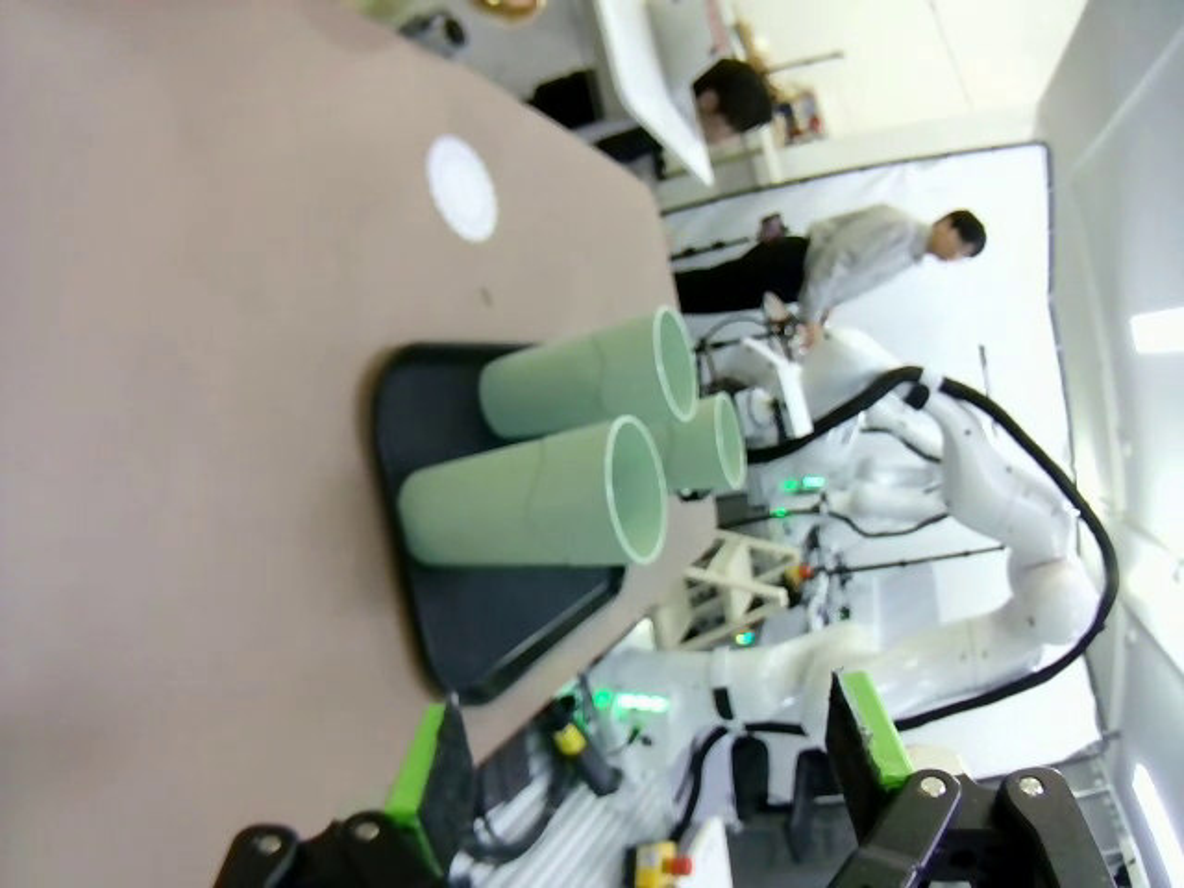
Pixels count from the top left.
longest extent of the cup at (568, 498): 6.7 inches
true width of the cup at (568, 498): 2.9 inches
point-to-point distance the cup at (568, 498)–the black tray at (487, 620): 7.3 inches
